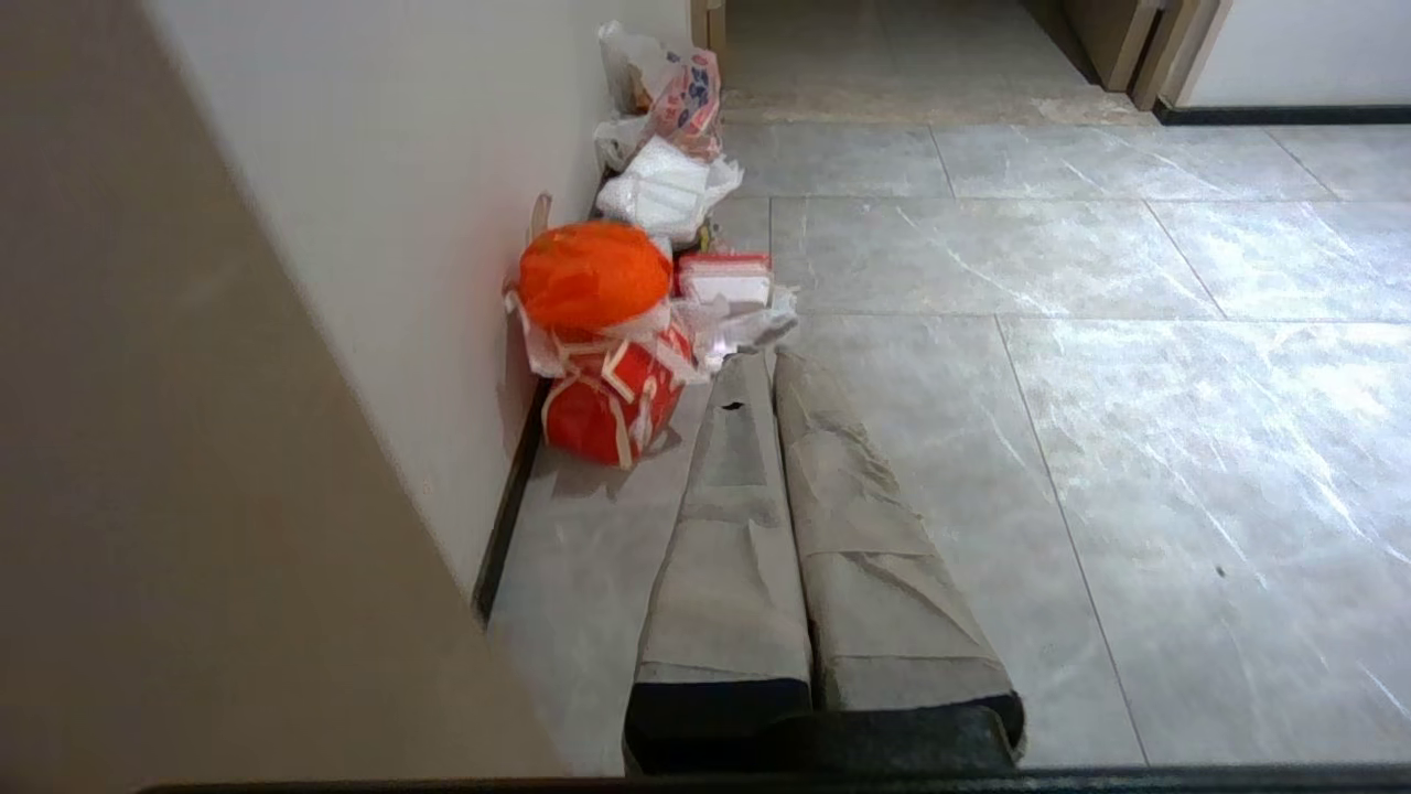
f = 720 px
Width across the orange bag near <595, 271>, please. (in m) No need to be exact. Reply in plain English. Edge to edge, the orange bag near <595, 271> spans 0.20 meters.
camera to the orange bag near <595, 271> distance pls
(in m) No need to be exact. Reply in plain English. The distance from the camera to the orange bag near <595, 271> is 0.90 meters.
